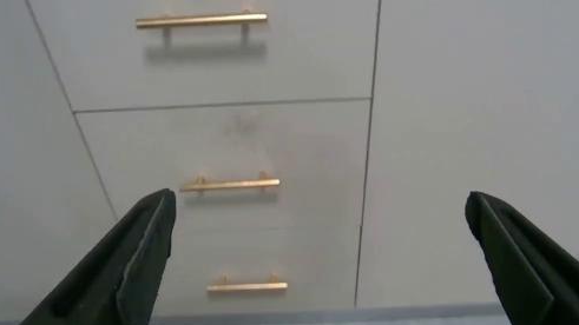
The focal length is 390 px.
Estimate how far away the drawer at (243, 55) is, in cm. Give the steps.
True size ~ 41.1 cm
Opposite edges: (52, 55), (373, 55)
Size in pixels = 373 - 52 = 321 px
Depth = focal length * true size / size in pixels = 390 * 41.1 / 321 = 49.9 cm
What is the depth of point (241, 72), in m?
0.517
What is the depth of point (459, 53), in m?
0.523
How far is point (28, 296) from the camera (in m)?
0.816
